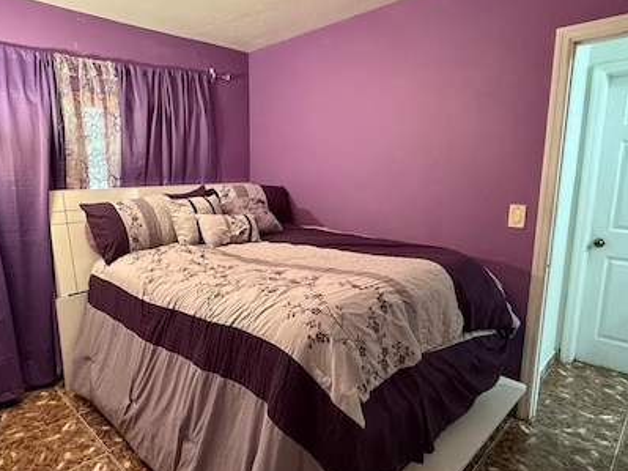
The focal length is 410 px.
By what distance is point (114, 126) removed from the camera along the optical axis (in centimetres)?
275

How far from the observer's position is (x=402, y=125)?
2806mm

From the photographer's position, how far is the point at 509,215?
2.46 metres

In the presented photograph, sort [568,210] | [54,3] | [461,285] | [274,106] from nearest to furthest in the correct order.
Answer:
[461,285]
[54,3]
[568,210]
[274,106]

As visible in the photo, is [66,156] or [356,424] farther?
[66,156]

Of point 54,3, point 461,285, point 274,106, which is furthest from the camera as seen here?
point 274,106

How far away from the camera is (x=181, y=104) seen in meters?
3.13

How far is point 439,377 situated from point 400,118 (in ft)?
5.65

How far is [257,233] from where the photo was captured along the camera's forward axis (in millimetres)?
2739

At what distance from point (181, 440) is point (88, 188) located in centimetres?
190

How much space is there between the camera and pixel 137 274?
6.74ft

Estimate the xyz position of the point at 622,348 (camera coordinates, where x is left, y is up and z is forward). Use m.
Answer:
(-2.05, -0.77, 3.04)

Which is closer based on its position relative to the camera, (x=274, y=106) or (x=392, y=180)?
(x=392, y=180)

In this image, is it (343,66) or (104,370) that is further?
(343,66)

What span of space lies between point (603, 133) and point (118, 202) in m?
3.22

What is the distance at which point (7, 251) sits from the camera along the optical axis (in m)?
2.29

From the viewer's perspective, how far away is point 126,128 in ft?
9.28

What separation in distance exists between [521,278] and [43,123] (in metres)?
3.00

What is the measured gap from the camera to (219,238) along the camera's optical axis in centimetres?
254

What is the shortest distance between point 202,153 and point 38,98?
49.5 inches

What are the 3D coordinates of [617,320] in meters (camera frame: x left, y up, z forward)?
(-2.03, -0.58, 3.05)

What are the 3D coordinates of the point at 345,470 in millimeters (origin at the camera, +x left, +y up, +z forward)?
(-84, -704, 1237)

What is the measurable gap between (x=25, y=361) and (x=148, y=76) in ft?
7.01
